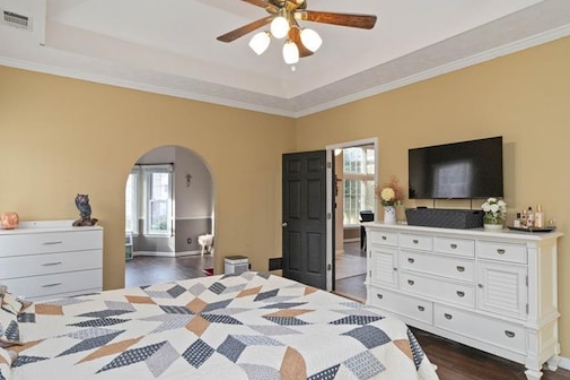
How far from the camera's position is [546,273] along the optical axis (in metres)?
2.65

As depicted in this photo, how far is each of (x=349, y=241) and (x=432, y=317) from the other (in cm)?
654

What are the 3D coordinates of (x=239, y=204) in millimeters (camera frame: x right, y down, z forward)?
(-660, 218, 5173)

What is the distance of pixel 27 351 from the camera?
1.41 meters

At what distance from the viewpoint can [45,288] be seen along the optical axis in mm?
3269

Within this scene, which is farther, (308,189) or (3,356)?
(308,189)

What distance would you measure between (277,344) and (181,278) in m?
4.72

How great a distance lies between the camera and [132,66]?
12.7 feet

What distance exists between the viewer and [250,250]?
5235mm

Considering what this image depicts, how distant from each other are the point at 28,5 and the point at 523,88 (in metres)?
4.03

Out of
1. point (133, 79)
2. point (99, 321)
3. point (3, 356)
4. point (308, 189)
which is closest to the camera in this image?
point (3, 356)

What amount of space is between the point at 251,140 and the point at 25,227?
2949 mm

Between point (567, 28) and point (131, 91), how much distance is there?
437 centimetres

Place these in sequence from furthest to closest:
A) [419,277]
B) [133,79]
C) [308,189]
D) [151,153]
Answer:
[151,153], [308,189], [133,79], [419,277]

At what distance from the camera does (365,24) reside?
7.89 ft

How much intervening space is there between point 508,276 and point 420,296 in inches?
32.1

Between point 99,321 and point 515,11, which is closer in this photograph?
point 99,321

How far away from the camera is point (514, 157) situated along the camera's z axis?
3.14m

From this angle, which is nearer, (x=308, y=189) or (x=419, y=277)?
(x=419, y=277)

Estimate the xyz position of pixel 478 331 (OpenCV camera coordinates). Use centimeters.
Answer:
(159, 117, 280)

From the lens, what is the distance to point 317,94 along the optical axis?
15.7ft

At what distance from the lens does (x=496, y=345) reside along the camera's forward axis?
2.67 metres

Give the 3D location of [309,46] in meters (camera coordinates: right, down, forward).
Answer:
(0.17, -0.96, 2.42)
